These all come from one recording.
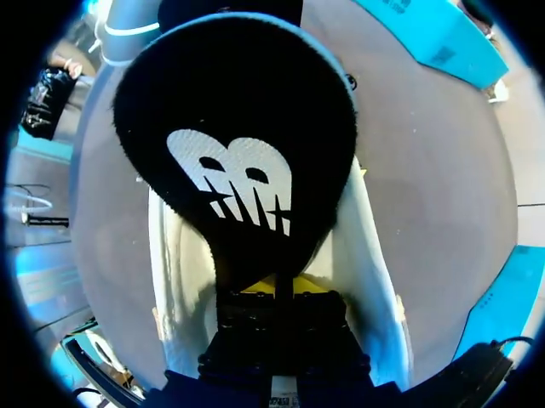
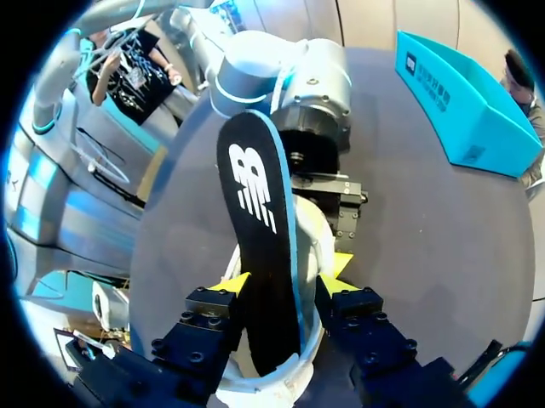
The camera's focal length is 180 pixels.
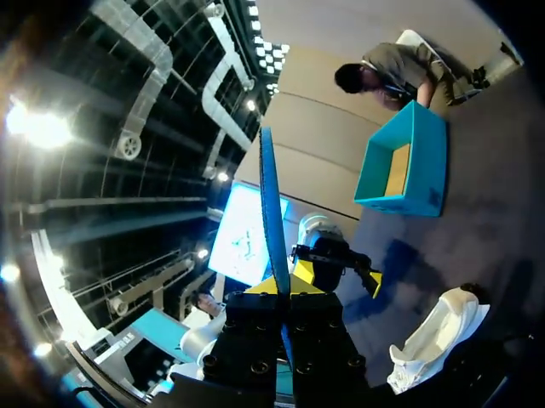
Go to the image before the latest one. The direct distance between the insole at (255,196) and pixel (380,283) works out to 17.9 cm.
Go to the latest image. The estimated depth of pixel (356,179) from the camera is 213.9 cm.
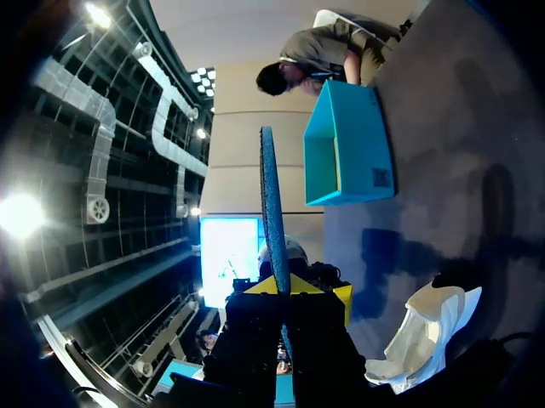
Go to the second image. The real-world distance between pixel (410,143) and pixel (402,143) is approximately 1.9 cm.
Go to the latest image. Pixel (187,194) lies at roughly 547.1 cm from the camera.
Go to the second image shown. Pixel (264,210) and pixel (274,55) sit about 22.2 cm from each other.
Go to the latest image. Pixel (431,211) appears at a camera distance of 24.1 cm.
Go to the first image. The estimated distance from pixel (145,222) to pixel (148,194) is 2.8 cm.
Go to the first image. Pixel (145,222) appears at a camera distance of 13.8 cm.
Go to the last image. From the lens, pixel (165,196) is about 449.5 cm away.
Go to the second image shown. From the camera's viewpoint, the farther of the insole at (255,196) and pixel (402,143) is pixel (402,143).
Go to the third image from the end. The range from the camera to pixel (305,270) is 13.0 cm.
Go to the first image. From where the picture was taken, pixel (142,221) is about 13.8 cm away.
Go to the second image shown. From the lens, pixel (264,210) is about 11.2 cm away.
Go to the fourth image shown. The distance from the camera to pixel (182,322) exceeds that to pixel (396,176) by 400.7 cm.
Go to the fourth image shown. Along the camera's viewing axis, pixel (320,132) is 66.8 cm out.
